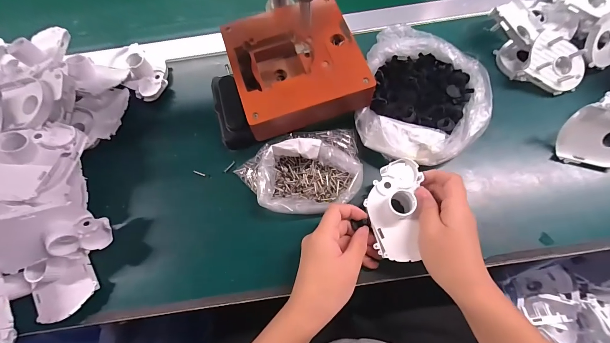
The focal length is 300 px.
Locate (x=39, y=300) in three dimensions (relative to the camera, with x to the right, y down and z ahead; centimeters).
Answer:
(-29.5, 14.3, 32.8)

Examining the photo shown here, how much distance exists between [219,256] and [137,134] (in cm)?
19.7

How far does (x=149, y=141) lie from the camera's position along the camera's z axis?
0.393 metres

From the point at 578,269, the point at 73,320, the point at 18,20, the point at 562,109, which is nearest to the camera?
the point at 73,320

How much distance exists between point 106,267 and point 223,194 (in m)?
0.159

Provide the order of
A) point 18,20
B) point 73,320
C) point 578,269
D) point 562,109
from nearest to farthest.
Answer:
point 73,320, point 562,109, point 578,269, point 18,20

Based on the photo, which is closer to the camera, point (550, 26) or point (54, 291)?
point (54, 291)

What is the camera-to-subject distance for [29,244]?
30.5 centimetres

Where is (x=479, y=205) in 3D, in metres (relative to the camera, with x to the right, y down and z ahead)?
(0.205, 0.041, 0.348)

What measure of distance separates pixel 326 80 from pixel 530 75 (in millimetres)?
266

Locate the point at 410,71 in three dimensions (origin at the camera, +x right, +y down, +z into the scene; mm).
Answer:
(136, -129, 380)

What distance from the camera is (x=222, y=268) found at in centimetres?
34.9

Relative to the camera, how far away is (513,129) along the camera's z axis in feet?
1.263

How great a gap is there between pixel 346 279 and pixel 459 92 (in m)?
0.280

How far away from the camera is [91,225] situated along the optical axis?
1.104 feet

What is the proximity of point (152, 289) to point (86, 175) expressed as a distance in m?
0.164

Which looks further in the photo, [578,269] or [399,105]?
[578,269]

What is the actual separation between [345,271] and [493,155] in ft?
0.810

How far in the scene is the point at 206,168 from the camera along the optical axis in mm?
382

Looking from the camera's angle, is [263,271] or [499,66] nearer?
[263,271]

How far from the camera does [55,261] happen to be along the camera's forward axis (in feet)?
1.066

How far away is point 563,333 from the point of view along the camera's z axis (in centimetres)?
51.3

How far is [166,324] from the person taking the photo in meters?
0.499
